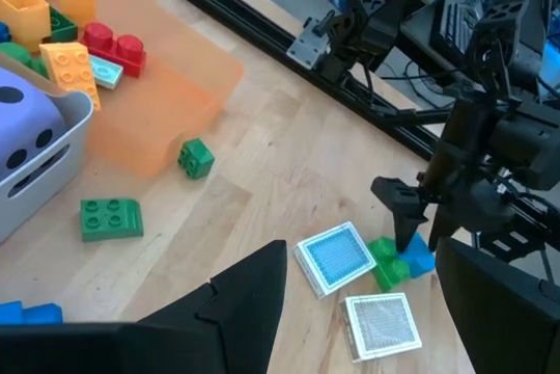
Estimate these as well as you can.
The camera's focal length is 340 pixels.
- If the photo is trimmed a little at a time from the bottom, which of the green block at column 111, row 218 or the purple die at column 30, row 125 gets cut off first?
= the green block
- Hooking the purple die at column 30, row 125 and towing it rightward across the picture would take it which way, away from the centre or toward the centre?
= toward the centre
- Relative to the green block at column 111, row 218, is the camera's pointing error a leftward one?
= no
